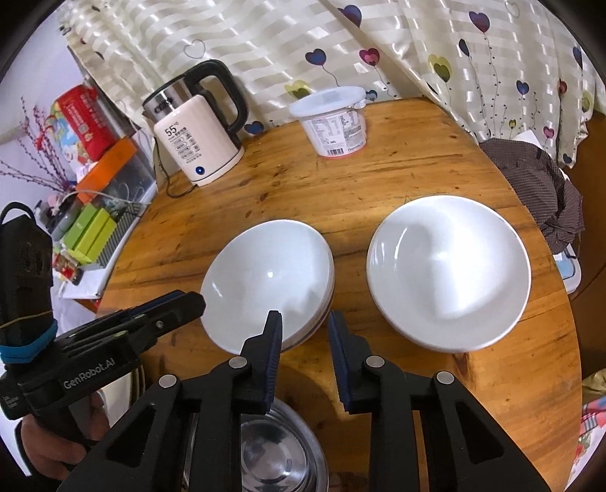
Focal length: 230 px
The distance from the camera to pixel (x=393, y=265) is 14.6cm.
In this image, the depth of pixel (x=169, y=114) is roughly 32.7cm.
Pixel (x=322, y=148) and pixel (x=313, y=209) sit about 11.6cm from each other.
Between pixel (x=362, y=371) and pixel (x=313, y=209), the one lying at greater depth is pixel (x=313, y=209).
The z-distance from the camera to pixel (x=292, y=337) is 13.2cm.
